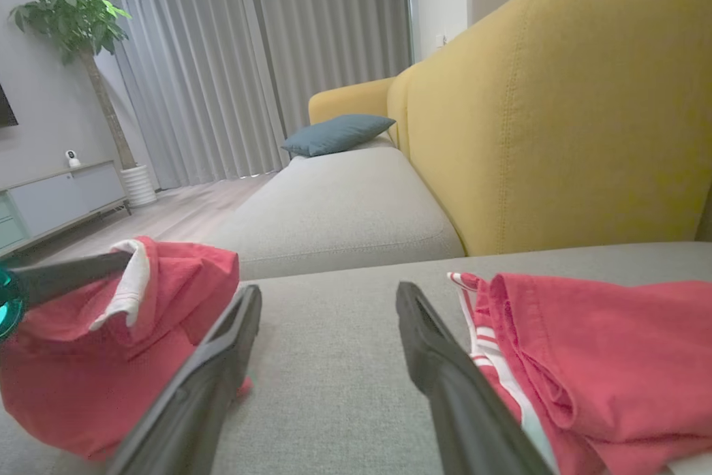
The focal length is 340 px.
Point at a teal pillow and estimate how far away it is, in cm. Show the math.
Location: (334, 135)
Edges: (287, 150), (389, 118)
Size in the image = sqrt((389 - 287)^2 + (150 - 118)^2) = 107 px
Real size ≈ 55.0 cm
Depth = focal length * real size / size in the image = 340 * 55.0 / 107 = 174.8 cm
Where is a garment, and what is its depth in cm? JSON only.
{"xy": [95, 351], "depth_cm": 21.5}
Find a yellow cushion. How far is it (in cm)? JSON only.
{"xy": [570, 98], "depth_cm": 40.3}
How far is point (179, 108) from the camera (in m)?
3.567
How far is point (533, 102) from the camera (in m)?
0.416
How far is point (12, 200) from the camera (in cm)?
197.6
